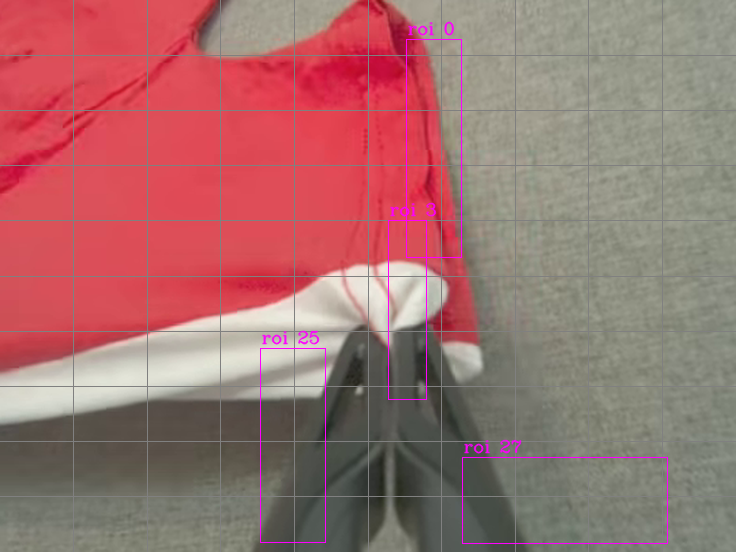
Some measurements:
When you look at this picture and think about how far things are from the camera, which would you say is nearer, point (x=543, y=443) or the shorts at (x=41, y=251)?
point (x=543, y=443)

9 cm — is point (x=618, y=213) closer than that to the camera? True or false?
false

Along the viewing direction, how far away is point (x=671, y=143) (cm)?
15.9

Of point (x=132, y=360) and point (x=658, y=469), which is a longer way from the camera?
point (x=132, y=360)

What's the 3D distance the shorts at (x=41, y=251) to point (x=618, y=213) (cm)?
16.9

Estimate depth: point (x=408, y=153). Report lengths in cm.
18.1

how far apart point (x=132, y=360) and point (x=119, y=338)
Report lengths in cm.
0.9

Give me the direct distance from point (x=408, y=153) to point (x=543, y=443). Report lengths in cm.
8.4

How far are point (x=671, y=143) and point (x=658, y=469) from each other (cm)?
7.8

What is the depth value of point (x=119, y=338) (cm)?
17.0

